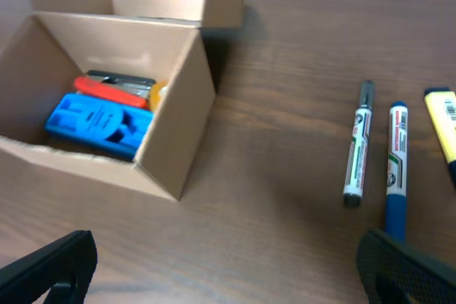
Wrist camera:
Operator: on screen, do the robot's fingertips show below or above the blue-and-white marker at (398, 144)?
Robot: The robot's fingertips appear below the blue-and-white marker at (398, 144) in the image.
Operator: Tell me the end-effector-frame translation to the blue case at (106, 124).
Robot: Move 12.7cm left, 3.1cm down and 21.1cm forward.
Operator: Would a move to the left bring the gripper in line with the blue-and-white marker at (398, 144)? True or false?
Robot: False
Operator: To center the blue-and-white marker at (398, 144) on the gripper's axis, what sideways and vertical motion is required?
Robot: It's 16.5cm right and 3.4cm down.
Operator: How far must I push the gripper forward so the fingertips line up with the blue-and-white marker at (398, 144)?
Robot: Still 16.8cm.
